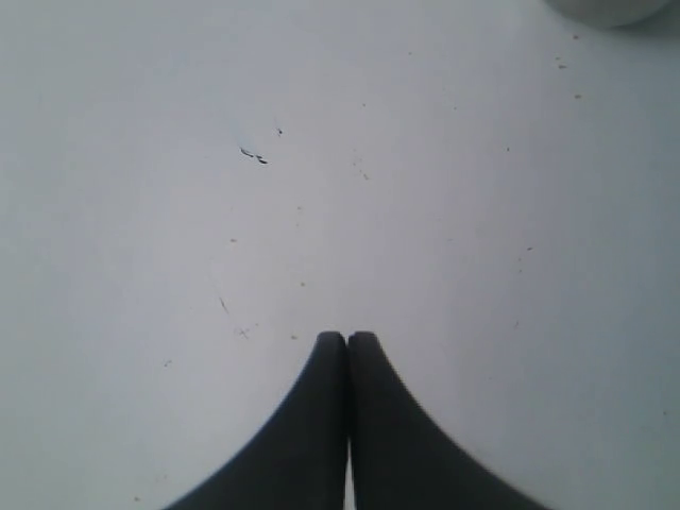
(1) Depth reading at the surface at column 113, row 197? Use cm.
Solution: 24.6
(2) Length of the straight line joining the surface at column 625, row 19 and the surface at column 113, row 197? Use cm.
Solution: 24.3
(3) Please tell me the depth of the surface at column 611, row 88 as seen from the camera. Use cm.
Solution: 23.3
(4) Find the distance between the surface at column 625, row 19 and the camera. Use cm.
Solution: 23.1
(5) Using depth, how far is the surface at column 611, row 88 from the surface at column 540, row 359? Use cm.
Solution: 12.3
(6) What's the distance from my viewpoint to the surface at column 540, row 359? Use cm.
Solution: 21.9
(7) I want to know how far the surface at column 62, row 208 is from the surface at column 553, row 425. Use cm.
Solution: 23.7
